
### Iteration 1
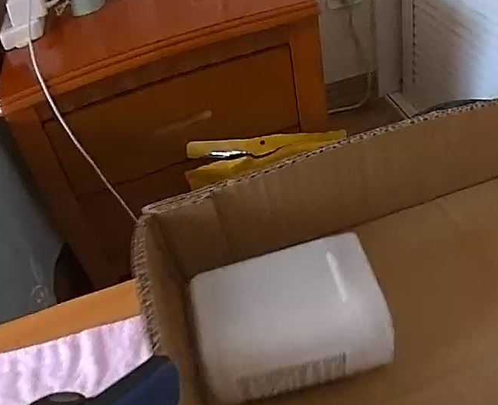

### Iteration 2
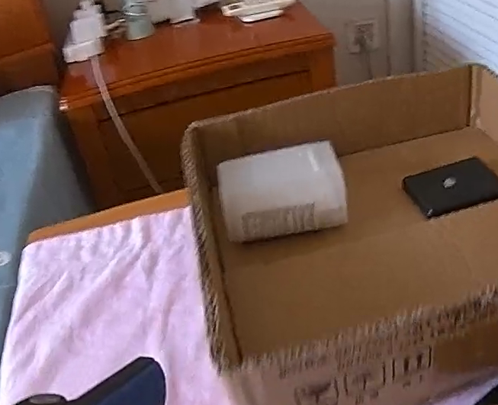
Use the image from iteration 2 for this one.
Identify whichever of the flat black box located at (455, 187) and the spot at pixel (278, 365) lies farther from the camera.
flat black box located at (455, 187)
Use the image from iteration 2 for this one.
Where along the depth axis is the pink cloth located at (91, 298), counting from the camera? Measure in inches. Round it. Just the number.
16
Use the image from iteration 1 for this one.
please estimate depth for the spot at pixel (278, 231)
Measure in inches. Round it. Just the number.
12
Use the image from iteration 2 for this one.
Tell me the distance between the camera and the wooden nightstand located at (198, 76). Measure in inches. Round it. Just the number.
36
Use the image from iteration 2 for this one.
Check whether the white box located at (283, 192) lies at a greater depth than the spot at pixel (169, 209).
Nope.
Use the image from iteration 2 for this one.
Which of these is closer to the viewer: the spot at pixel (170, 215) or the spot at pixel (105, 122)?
spot at pixel (170, 215)
